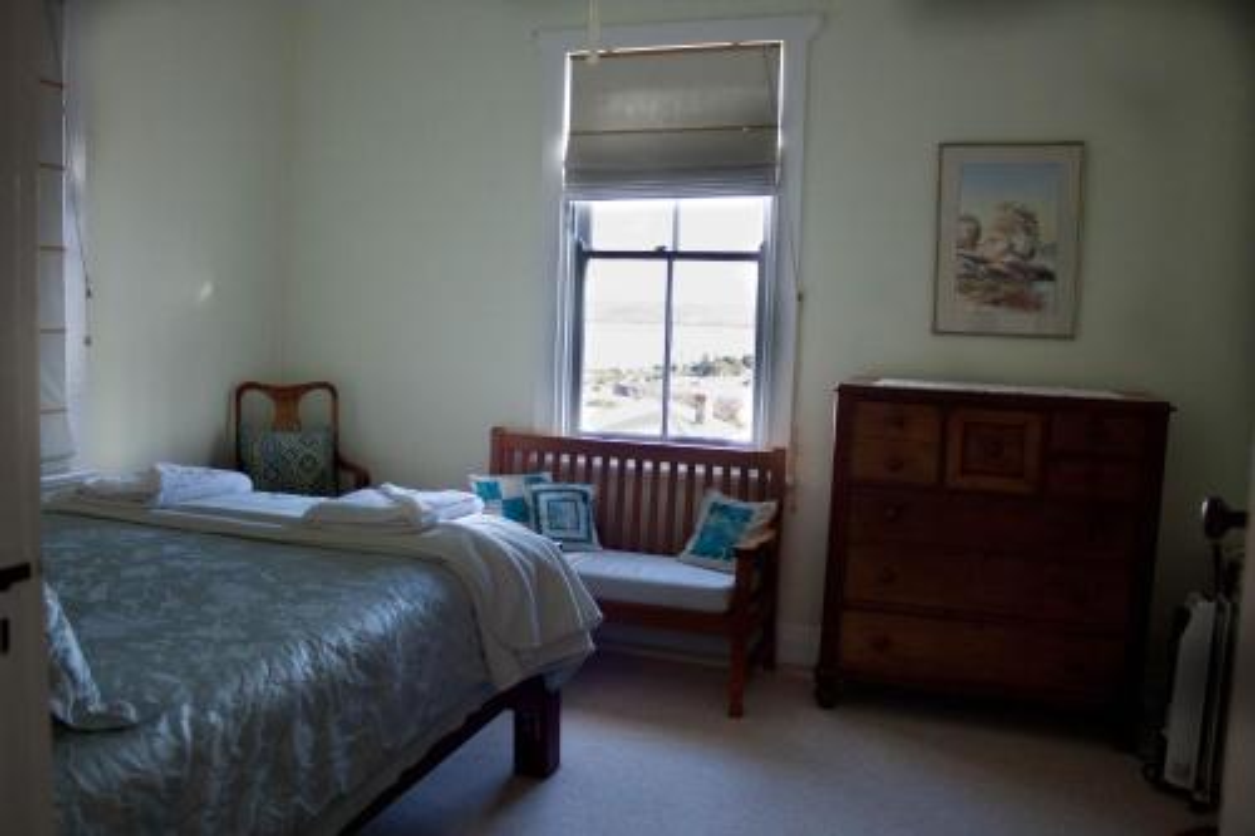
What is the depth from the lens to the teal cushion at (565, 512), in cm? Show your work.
Edge pixels: (531, 514), (595, 514)
Real span parallel to the image plane ≈ 27.0 cm
Span in the image = 595 − 531 = 64 px
Focal length ≈ 950 px
Depth = focal length × real span / span in the image = 950 × 27.0 / 64 = 400.8 cm
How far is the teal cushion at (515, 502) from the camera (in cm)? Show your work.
Edge pixels: (469, 484), (552, 481)
Real span parallel to the image plane ≈ 34.9 cm
Span in the image = √((552 − 469)² + (484 − 481)²) = 83 px
Depth = focal length × real span / span in the image = 950 × 34.9 / 83 = 399.5 cm
